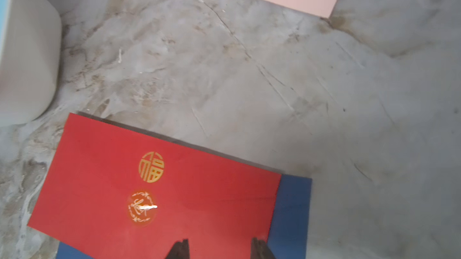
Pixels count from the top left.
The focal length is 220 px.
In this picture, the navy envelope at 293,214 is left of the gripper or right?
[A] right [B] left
A
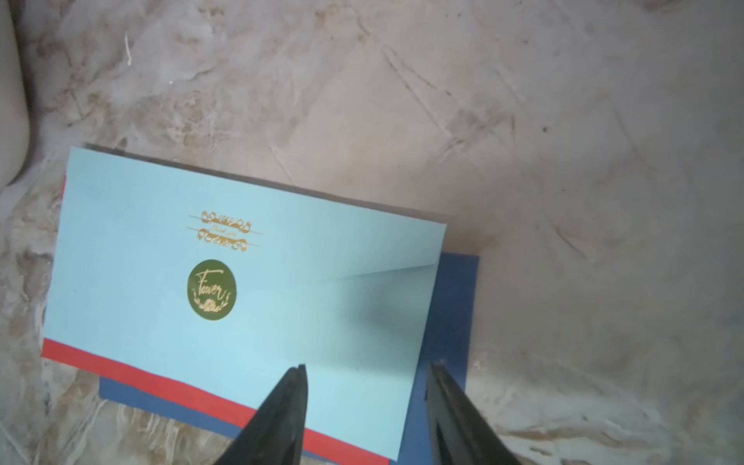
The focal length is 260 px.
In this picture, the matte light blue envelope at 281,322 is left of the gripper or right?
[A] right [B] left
B
